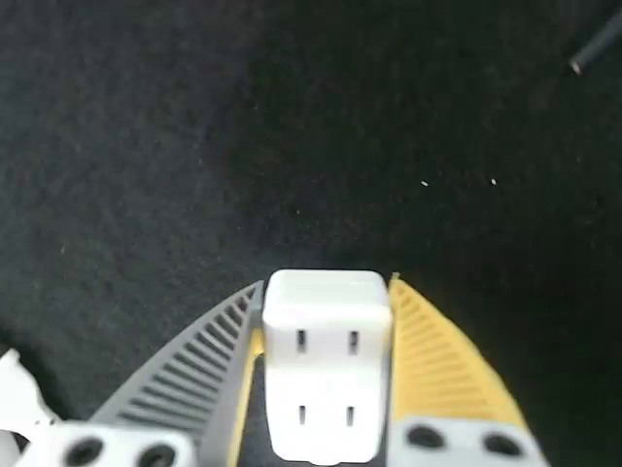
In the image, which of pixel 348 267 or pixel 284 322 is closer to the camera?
pixel 284 322

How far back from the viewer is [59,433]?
73 millimetres

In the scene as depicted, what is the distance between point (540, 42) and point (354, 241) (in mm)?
74

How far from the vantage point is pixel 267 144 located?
132mm

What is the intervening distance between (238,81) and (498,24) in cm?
7.3

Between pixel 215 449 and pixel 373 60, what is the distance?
0.104m

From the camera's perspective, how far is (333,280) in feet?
0.376

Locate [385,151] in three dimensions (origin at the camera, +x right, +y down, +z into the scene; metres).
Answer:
(0.025, -0.022, 0.129)

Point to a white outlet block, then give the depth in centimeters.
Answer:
(326, 361), 10.8 centimeters

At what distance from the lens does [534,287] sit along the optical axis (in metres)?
0.132

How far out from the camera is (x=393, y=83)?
0.125 metres

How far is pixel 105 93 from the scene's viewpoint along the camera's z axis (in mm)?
135

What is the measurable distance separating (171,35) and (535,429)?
0.164 m

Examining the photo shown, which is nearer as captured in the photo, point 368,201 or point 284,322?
point 284,322

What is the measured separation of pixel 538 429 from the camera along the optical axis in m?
0.140

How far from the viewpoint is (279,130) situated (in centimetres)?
13.1

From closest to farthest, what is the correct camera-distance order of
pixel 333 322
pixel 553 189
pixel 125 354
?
pixel 333 322, pixel 553 189, pixel 125 354

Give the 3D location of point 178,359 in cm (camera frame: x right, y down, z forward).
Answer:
(-2.6, 2.8, 9.4)
